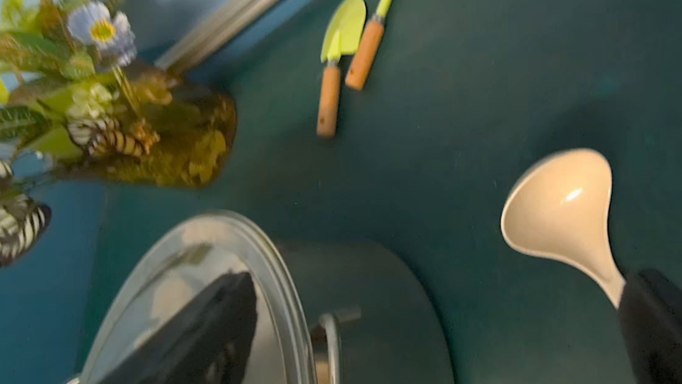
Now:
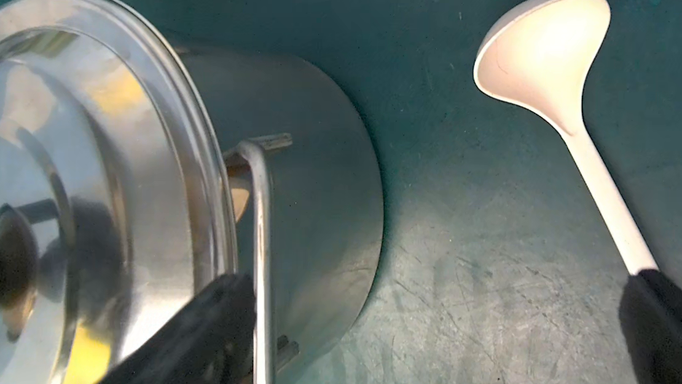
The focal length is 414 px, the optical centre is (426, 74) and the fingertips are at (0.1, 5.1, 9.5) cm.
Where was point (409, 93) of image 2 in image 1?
[463, 262]
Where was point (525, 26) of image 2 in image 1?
[538, 184]
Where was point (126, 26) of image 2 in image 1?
[246, 234]
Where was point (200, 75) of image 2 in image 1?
[295, 265]
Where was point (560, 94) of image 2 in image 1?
[589, 242]
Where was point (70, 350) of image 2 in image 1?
out of view
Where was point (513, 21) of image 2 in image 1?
[526, 181]
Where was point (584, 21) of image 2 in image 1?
[589, 172]
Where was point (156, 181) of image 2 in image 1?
[263, 352]
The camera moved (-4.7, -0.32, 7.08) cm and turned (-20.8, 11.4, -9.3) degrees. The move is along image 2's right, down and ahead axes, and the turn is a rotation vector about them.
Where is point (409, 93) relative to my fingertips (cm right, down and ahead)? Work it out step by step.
In image 1: (463, 262)
Lens distortion: small
Corrected for the turn = (463, 262) rotated by (20.8, -11.4, 9.3) degrees = (363, 98)
Parallax in x = 363 - 409 = -46 px
Pixels from centre = 363 - 426 = -63 px
Depth = (focal length * move right - pixels from centre * move ahead) / parallax = (414 * (-4.7) - (-63) * 7.08) / (-46) = (-1945.8 - (-446.04)) / (-46) = -1499.76 / (-46) = 32.6 cm
Right of the camera = (x - centre x) * depth / focal length = (409 - 426) * 32.6 / 414 = -1.3 cm
Down from the camera = (y - centre y) * depth / focal length = (93 - 74) * 32.6 / 414 = 1.5 cm
Offset = (right, down, depth) - fingertips = (-1.3, 1.5, 32.6) - (0.1, 5.1, 9.5) = (-1.4, -3.6, 23.1) cm
Is that point where the fingertips would close? no
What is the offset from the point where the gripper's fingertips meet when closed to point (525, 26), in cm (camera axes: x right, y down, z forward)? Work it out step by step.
In image 1: (538, 184)
Lens distortion: small
Corrected for the turn = (538, 184) rotated by (20.8, -11.4, 9.3) degrees = (444, 39)
Parallax in x = 444 - 525 = -81 px
Pixels from centre = 444 - 426 = 18 px
Depth = (focal length * move right - pixels from centre * move ahead) / parallax = (414 * (-4.7) - 18 * 7.08) / (-81) = (-1945.8 - 127.44) / (-81) = -2073.24 / (-81) = 25.6 cm
Right of the camera ≈ 6.1 cm
Down from the camera ≈ -2.7 cm
Offset = (right, down, depth) - fingertips = (6.1, -2.7, 25.6) - (0.1, 5.1, 9.5) = (6.0, -7.8, 16.1) cm
Is that point where the fingertips would close? no
